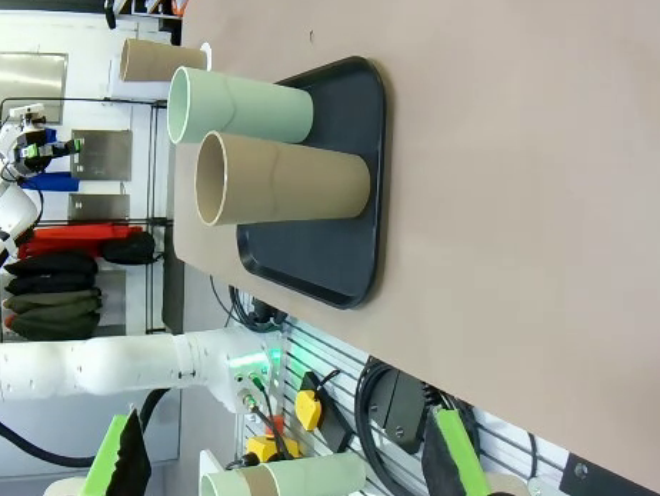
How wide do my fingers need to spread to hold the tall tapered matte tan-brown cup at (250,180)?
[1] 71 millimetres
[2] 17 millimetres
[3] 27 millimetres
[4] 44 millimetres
1
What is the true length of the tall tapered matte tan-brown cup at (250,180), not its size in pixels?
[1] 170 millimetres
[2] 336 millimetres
1
